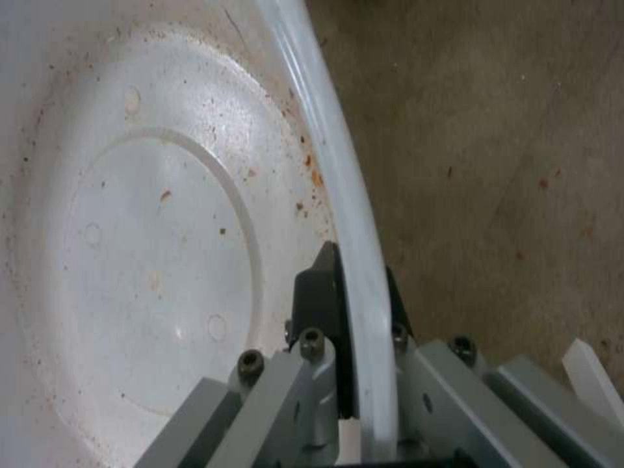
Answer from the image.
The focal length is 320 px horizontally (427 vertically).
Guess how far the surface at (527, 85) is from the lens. Estimated at 58.8 centimeters.
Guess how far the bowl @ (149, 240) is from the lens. Estimated at 16.9 centimeters.
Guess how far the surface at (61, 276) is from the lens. Estimated at 17.5 centimeters.
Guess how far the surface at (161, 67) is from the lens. Estimated at 15.6 centimeters.
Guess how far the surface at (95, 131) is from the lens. Estimated at 16.5 centimeters.
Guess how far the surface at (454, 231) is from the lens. Estimated at 67.3 centimeters.
